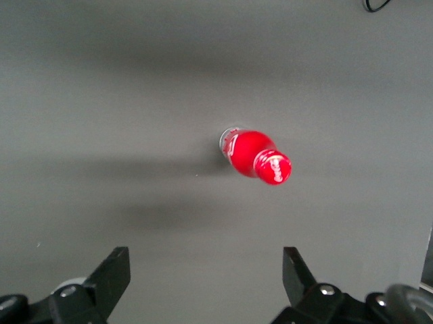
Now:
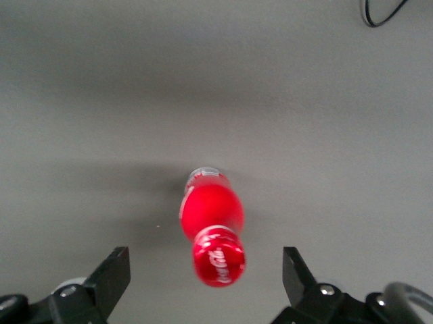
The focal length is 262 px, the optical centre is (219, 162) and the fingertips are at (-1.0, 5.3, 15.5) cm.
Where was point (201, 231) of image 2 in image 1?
[257, 154]
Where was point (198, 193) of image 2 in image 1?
[243, 137]
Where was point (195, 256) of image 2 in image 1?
[258, 167]
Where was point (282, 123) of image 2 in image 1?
[296, 91]
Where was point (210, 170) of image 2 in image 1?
[241, 127]
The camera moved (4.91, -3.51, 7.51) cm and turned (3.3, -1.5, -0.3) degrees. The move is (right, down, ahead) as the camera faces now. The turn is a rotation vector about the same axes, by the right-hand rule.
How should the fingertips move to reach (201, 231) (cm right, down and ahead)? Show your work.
Match in image 1: (257, 154)
Lens distortion: small
Without the rotation = (257, 154) rotated by (-3.3, 1.5, 0.3) degrees = (264, 169)
Shift in x = 264 − 201 = 63 px
Pixels from centre = 264 − 219 = 45 px
Depth = (focal length × move right − pixels from centre × move ahead) ÷ shift = (262 × 4.91 − 45 × 7.51) ÷ 63 = (1286.42 − 337.95) ÷ 63 = 948.47 ÷ 63 = 15.1 cm
Right of the camera = (x − centre x) × depth ÷ focal length = (201 − 219) × 15.1 ÷ 262 = -1.0 cm
Down from the camera = (y − centre y) × depth ÷ focal length = (231 − 162) × 15.1 ÷ 262 = 4.0 cm
From the fingertips = (right, down, depth) − fingertips = (-1.0, 4.0, 15.1) − (-1.0, 5.3, 15.5) = (0.0, -1.3, -0.4) cm
Is that point where the fingertips would close? maybe
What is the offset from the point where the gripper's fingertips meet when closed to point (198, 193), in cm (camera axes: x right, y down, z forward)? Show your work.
Match in image 1: (243, 137)
Lens distortion: small
Without the rotation = (243, 137) rotated by (-3.3, 1.5, 0.3) degrees = (250, 152)
Shift in x = 250 − 198 = 52 px
Pixels from centre = 250 − 219 = 31 px
Depth = (focal length × move right − pixels from centre × move ahead) ÷ shift = (262 × 4.91 − 31 × 7.51) ÷ 52 = (1286.42 − 232.81) ÷ 52 = 1053.61 ÷ 52 = 20.3 cm
Right of the camera = (x − centre x) × depth ÷ focal length = (198 − 219) × 20.3 ÷ 262 = -1.6 cm
Down from the camera = (y − centre y) × depth ÷ focal length = (193 − 162) × 20.3 ÷ 262 = 2.4 cm
From the fingertips = (right, down, depth) − fingertips = (-1.6, 2.4, 20.3) − (-1.0, 5.3, 15.5) = (-0.6, -2.9, 4.8) cm
Is that point where the fingertips would close? no
